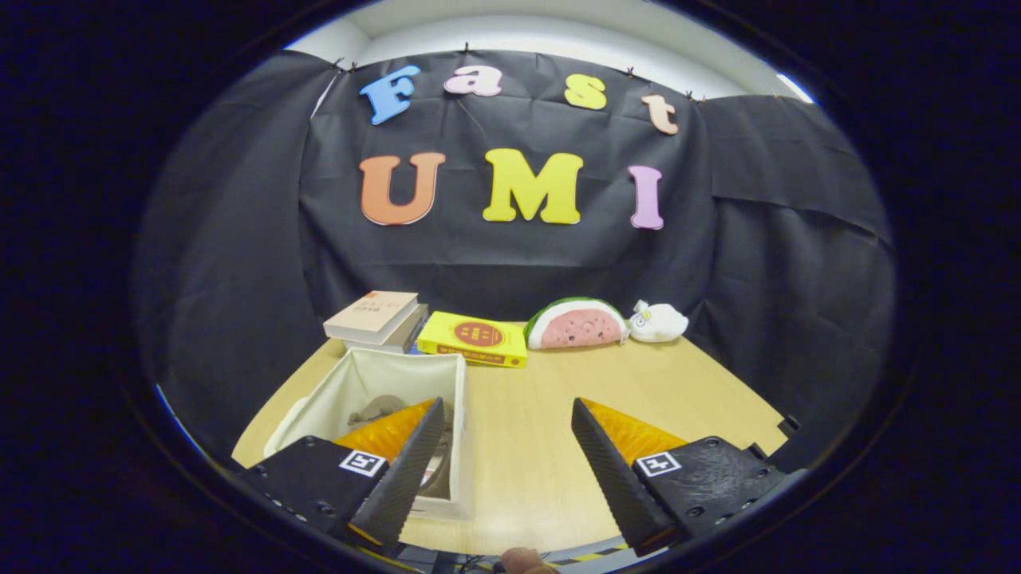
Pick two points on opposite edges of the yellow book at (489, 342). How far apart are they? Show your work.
Actual span ~ 26.9 cm
Edges: (422, 330), (526, 349)
Span in pixels = sqrt((526 - 422)**2 + (349 - 330)**2) = 106 px
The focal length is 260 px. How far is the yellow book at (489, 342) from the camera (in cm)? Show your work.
Depth = focal length * actual span / span in pixels = 260 * 26.9 / 106 = 66.0 cm
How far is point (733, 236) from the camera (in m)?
0.87
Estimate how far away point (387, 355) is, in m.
0.35
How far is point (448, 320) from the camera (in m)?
0.70
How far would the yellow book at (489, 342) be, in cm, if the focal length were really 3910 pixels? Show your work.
Depth = focal length * actual span / span in pixels = 3910 * 26.9 / 106 = 992.3 cm
